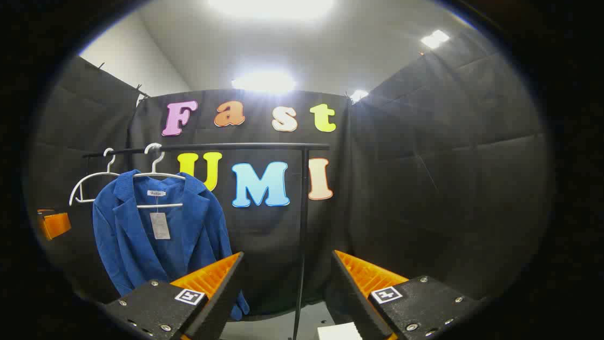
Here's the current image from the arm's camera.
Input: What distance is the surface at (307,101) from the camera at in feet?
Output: 4.1ft or so.
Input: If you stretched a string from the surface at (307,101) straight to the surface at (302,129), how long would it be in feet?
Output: The distance is about 1.0ft.
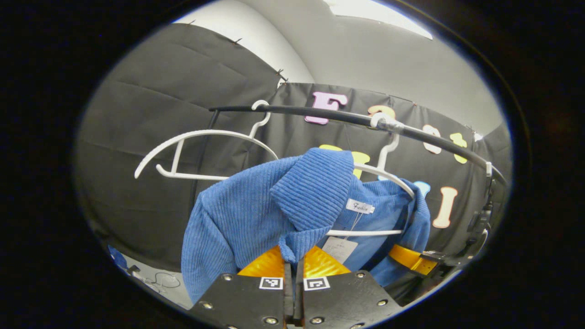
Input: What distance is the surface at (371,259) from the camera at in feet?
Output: 0.6ft or so.
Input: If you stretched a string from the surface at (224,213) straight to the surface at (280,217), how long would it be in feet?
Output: The distance is about 0.2ft.
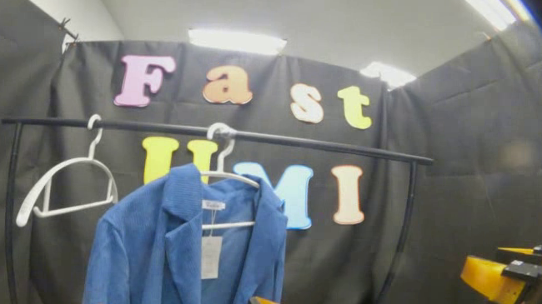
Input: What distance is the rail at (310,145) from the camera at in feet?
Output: 1.7ft or so.
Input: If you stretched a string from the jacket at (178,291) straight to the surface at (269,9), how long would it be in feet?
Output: The distance is about 9.6ft.
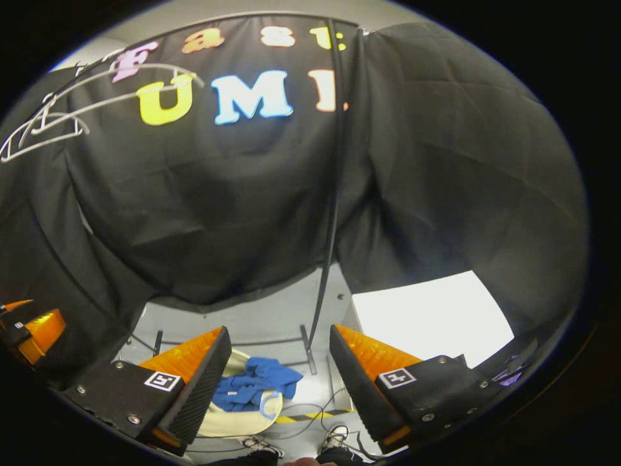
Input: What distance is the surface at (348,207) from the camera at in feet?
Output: 3.7ft or so.
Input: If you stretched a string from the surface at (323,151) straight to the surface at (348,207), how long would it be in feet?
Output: The distance is about 1.2ft.
